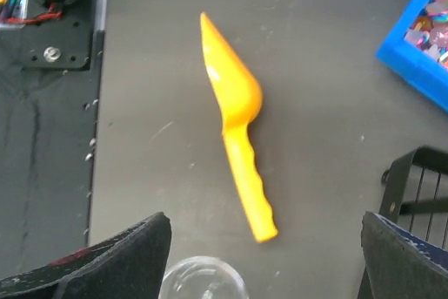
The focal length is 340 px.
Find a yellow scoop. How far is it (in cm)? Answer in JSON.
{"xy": [237, 92], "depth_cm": 32.0}
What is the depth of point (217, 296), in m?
0.339
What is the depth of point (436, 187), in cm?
36.2
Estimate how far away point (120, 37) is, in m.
0.377
